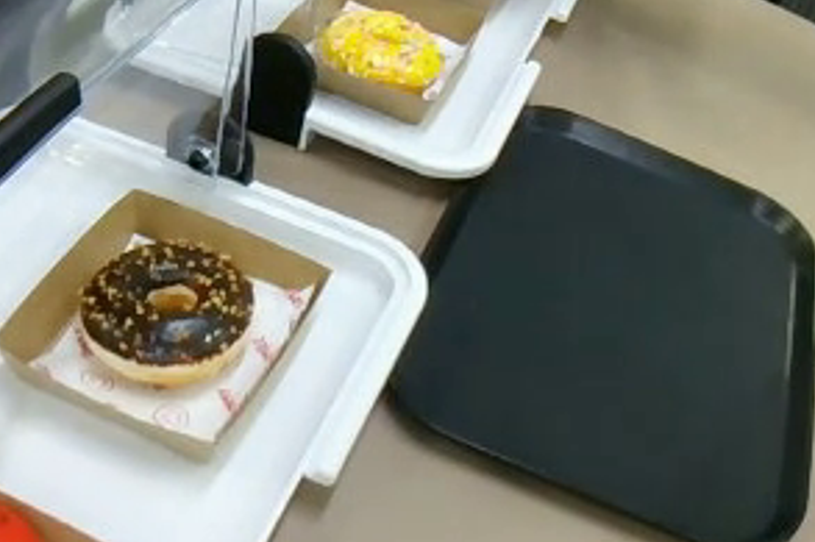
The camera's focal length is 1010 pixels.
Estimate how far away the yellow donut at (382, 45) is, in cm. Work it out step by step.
True size ≈ 8.9 cm
Edge pixels: (324, 32), (440, 60)
Size in pixels = √((440 − 324)² + (60 − 32)²) = 119 px
Distance = focal length × true size ÷ size in pixels = 1010 × 8.9 ÷ 119 = 75.5 cm
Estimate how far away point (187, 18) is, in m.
0.53
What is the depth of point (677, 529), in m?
0.52
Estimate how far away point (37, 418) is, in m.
0.51
